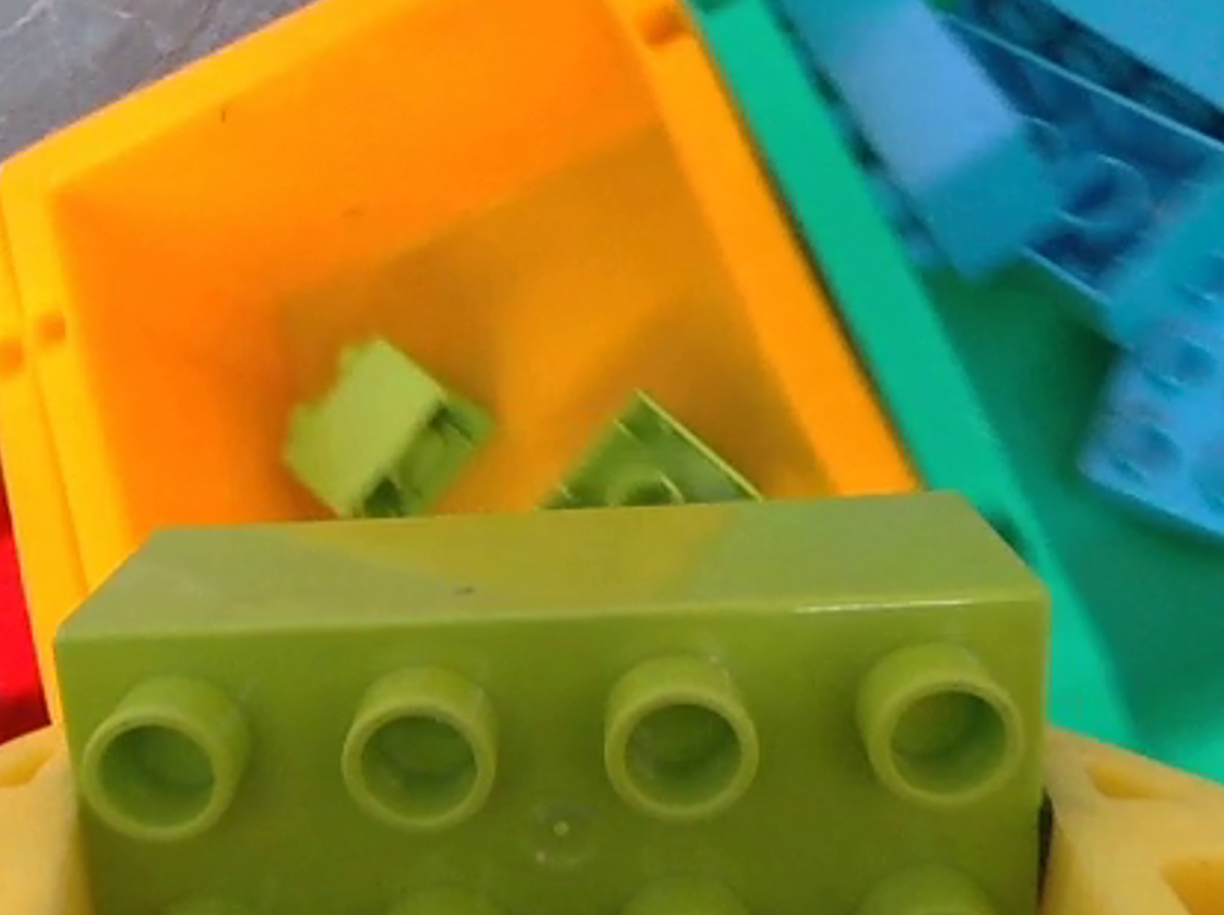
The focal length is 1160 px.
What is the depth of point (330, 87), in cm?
20.1
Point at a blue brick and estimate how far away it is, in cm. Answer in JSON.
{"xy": [1213, 424], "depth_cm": 19.3}
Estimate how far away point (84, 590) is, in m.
0.178
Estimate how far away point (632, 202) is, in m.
0.249
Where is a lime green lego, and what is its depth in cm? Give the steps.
Location: (377, 451)
Opposite edges: (326, 504), (431, 376)
Apparent span = √((431 − 326)² + (504 − 376)²) = 166 px
Actual span ≈ 3.1 cm
Depth = focal length × actual span ÷ apparent span = 1160 × 3.1 ÷ 166 = 21.7 cm
